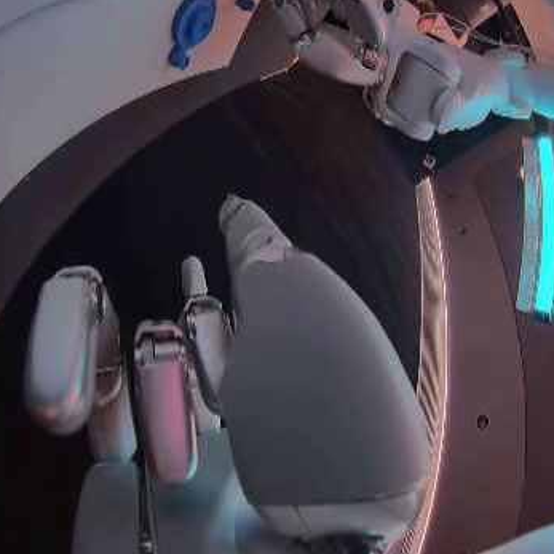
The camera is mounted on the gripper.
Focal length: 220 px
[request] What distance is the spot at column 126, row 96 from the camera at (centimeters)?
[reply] 16.9 cm
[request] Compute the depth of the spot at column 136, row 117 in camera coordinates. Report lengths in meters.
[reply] 0.217 m
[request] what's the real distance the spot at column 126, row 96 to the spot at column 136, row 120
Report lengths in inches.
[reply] 2.3 in
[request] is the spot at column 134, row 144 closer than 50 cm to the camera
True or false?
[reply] true
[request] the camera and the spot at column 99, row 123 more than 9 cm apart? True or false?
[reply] true
